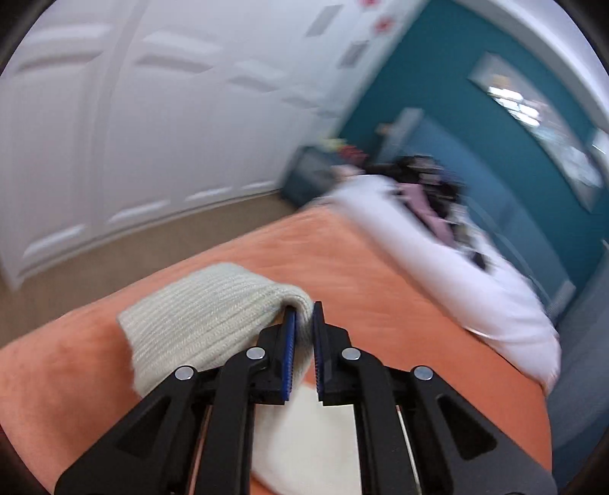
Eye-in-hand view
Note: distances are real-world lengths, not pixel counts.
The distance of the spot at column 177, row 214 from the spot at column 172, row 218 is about 46 millimeters.
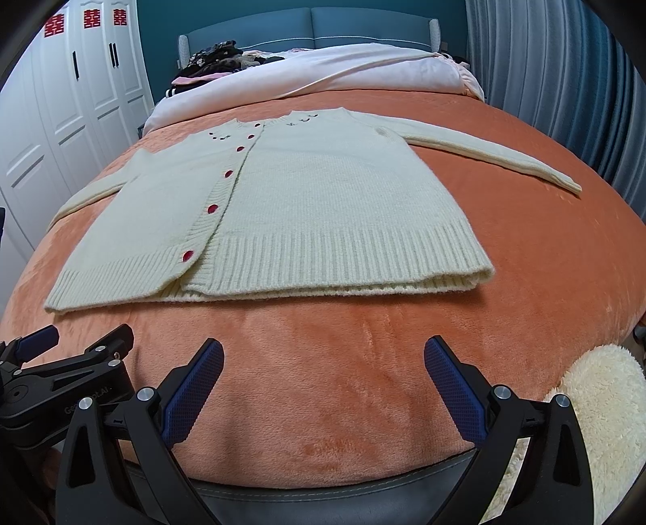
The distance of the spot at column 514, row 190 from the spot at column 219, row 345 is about 383 millimeters.
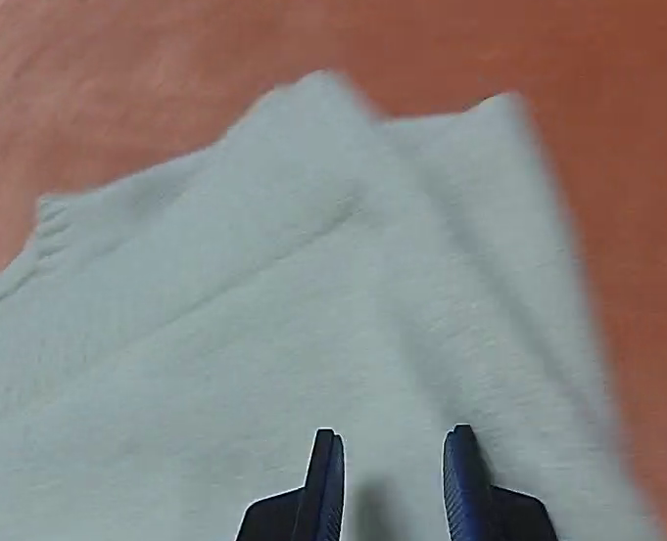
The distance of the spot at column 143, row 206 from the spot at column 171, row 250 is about 33 millimeters.
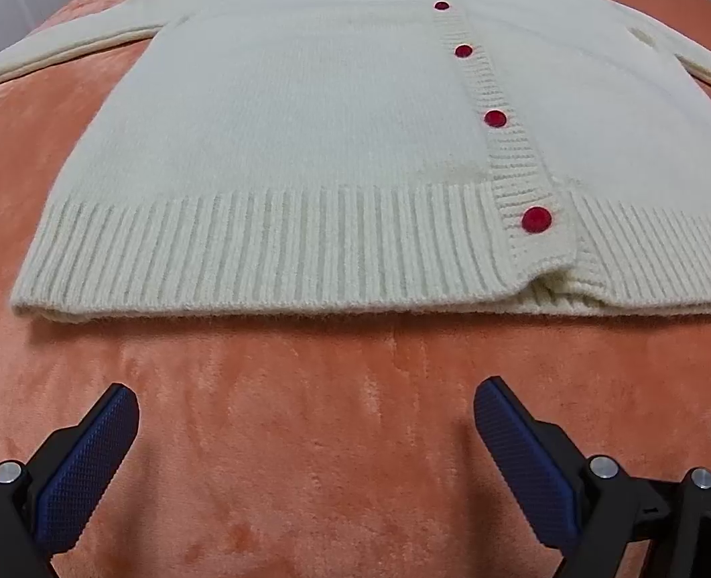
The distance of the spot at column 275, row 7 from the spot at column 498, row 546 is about 411 millimeters.
